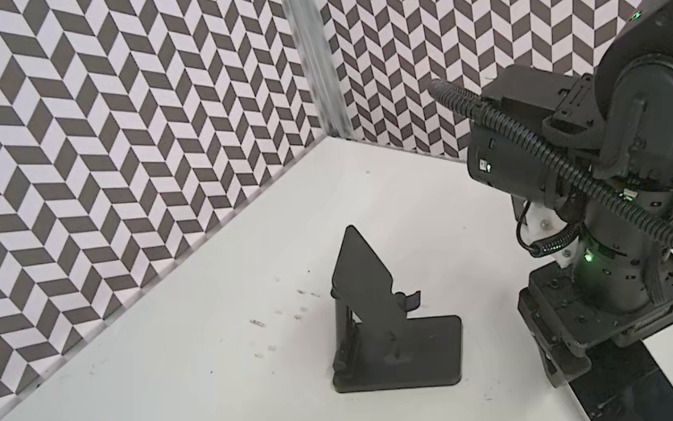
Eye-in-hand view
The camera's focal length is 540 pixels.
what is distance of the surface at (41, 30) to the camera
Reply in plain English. Around 23.3 inches.
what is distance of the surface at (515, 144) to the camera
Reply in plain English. Around 11.7 inches.
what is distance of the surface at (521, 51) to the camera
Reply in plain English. Around 24.8 inches.
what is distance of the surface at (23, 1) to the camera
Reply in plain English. Around 22.7 inches.
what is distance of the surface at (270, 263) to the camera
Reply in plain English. Around 25.5 inches.
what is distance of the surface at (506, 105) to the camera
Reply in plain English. Around 11.7 inches.
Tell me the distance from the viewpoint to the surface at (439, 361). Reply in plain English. Its depth is about 18.2 inches.
